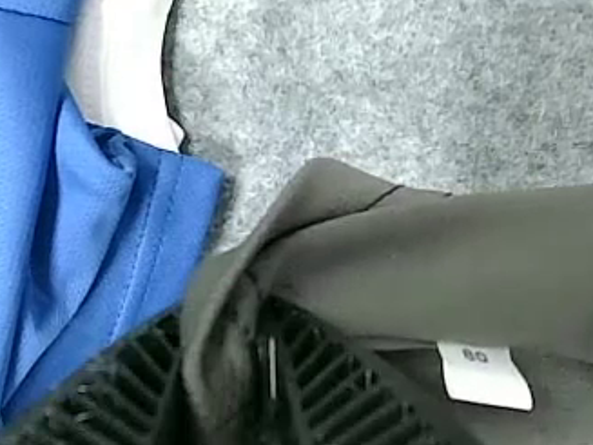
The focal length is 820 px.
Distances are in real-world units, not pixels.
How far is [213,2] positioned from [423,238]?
109mm

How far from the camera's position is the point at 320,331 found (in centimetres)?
12.0

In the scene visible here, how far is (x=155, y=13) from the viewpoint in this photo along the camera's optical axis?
21.7 centimetres

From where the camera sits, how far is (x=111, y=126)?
218 mm

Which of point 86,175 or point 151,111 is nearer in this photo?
point 86,175

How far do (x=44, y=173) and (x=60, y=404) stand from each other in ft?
0.342

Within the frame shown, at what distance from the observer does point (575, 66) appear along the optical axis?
228mm

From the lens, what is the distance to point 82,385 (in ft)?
0.344

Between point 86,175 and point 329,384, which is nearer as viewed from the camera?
point 329,384

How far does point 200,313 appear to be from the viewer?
0.404 feet

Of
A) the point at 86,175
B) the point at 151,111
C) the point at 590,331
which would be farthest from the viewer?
the point at 151,111

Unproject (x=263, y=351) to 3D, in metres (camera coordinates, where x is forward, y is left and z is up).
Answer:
(0.126, 0.005, -0.019)

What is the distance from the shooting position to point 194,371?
116 mm

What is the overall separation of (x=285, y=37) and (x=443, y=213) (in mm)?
96

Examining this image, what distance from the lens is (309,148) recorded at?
23.5 centimetres

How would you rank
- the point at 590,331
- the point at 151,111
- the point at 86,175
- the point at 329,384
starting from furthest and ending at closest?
the point at 151,111, the point at 86,175, the point at 590,331, the point at 329,384

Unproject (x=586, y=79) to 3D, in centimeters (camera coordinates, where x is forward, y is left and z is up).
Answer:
(22.8, -8.0, 4.0)

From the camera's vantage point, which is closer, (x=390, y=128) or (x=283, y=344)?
(x=283, y=344)

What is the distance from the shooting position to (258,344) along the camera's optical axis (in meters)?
0.127

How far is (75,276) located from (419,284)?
0.317ft

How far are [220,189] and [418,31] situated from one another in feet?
0.231

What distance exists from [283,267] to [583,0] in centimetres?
13.1

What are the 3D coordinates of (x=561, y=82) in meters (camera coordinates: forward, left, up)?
(0.229, -0.073, 0.039)
